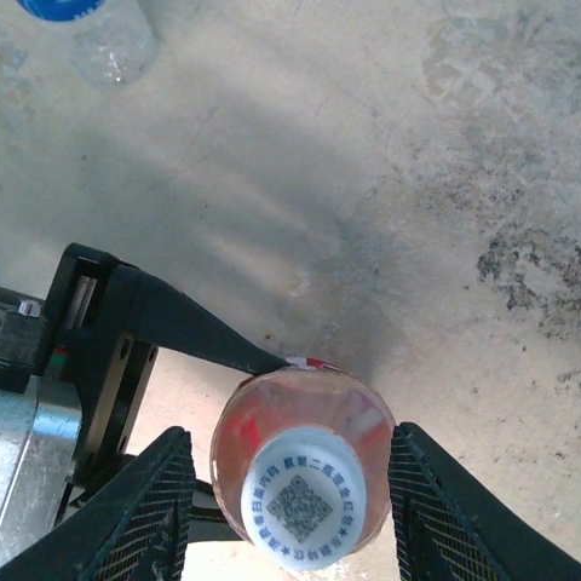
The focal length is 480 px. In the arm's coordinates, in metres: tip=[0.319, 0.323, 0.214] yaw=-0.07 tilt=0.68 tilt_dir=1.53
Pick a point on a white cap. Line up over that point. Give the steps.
White cap: pixel (304, 508)
Where the gripper would land: (294, 439)
Gap right in the picture ~ 0.002 m
Gap up in the picture ~ -0.016 m
Picture right, in the arm's axes = (cos(yaw), sin(yaw)) = (cos(-0.07), sin(-0.07)) = (0.998, -0.070)
Picture up, in the arm's axes = (-sin(yaw), cos(yaw)) = (0.070, 0.998)
Move = gap right * picture right + gap up * picture up = 0.002 * (0.998, -0.070) + (-0.016) * (0.070, 0.998) = (0.001, -0.016) m
New position = tip + move = (0.319, 0.323) + (0.001, -0.016) = (0.320, 0.307) m
Distance to move = sqrt(0.001**2 + (-0.016)**2) = 0.016 m
Lined up already (within 0.02 m)? 0.016 < 0.02, so yes
